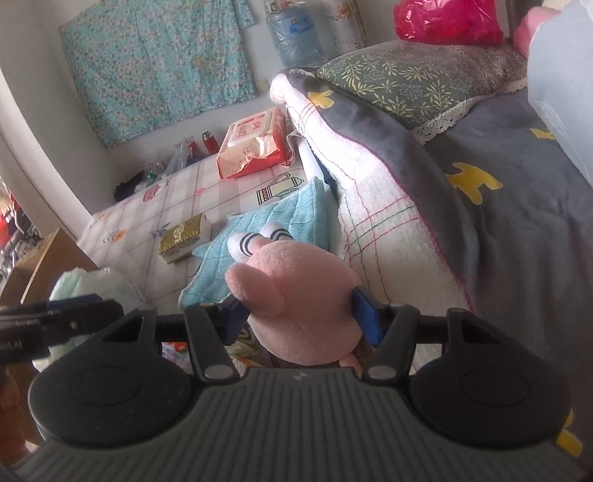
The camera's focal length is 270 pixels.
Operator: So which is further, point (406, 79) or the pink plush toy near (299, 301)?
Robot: Looks like point (406, 79).
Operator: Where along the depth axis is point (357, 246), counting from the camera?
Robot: Estimated at 22.5cm.
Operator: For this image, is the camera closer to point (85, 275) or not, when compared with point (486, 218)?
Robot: Nope
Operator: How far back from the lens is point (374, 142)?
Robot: Its depth is about 26.8cm.
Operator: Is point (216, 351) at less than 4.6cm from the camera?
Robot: Nope
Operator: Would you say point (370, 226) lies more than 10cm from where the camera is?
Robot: Yep
